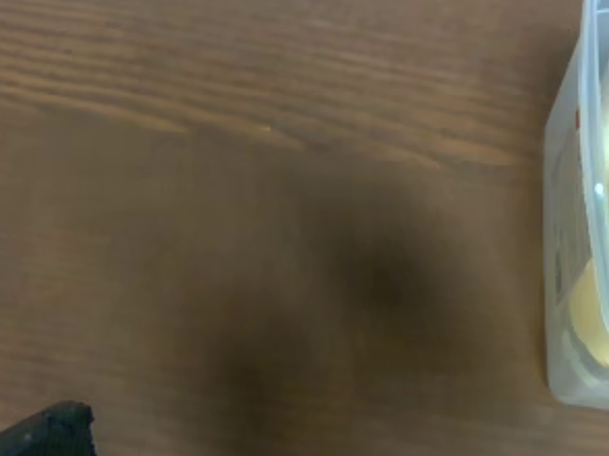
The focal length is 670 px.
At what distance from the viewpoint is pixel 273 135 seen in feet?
1.192

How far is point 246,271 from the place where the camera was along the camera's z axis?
0.325 metres

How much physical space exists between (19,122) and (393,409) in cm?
23.7

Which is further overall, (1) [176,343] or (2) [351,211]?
(2) [351,211]

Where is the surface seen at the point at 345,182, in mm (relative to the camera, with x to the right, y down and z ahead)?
(23, -24, 349)

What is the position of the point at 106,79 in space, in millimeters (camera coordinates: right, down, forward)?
(-105, -81, 380)

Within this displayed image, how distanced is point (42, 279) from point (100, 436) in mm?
78

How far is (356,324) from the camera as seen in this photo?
31.3cm

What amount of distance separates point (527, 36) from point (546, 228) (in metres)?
0.147

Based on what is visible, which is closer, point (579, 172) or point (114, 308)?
point (579, 172)

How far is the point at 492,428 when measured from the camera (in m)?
0.289

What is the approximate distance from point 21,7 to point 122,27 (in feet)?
0.192

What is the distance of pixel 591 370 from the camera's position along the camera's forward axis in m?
0.255

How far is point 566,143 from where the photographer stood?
0.288 m

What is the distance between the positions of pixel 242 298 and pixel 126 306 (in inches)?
1.99

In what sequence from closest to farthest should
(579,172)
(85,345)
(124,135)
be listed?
(579,172)
(85,345)
(124,135)

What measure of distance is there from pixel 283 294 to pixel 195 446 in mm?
76

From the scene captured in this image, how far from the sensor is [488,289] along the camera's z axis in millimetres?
320

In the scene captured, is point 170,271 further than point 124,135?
No

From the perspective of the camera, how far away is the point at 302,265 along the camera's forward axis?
0.326 metres

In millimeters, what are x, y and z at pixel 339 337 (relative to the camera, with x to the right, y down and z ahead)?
(17, 50, 309)

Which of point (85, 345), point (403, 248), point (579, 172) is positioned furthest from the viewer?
point (403, 248)

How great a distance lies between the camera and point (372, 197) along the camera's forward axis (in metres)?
0.345
